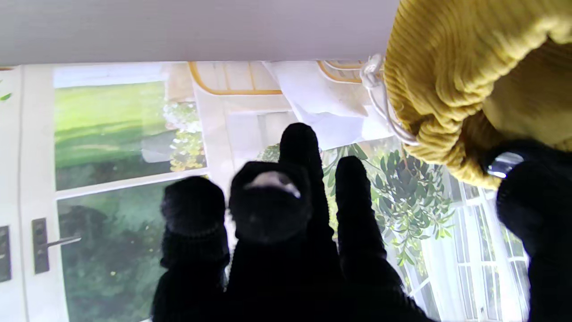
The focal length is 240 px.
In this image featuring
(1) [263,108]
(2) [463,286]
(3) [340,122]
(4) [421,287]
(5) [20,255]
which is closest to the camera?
(5) [20,255]

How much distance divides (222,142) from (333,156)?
0.263 meters

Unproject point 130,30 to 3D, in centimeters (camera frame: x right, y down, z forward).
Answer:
(-22.2, -17.7, 33.2)

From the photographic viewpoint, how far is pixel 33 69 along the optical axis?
1.213 feet

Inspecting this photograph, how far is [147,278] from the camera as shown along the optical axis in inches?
14.88

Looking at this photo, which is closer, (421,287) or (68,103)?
(68,103)

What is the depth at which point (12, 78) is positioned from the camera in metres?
0.358

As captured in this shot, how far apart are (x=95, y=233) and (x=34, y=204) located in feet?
0.289

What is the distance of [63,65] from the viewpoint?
0.377 m

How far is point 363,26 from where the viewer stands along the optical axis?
44.6 cm

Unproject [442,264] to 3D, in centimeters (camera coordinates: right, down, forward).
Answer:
(44.5, 31.3, 71.8)

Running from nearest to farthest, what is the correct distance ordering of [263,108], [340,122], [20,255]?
[20,255]
[263,108]
[340,122]

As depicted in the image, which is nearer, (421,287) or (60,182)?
(60,182)

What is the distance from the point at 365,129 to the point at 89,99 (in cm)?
57.0

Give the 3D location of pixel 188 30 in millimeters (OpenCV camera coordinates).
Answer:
(-152, -190, 359)

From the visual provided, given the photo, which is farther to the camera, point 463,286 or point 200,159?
point 463,286

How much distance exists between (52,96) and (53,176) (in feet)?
0.413

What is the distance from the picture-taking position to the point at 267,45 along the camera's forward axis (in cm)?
45.3

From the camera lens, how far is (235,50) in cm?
44.6

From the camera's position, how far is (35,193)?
341 millimetres

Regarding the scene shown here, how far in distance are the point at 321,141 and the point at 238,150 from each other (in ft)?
0.642

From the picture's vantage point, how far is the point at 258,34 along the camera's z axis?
0.409 metres

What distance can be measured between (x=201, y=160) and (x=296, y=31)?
0.282 meters
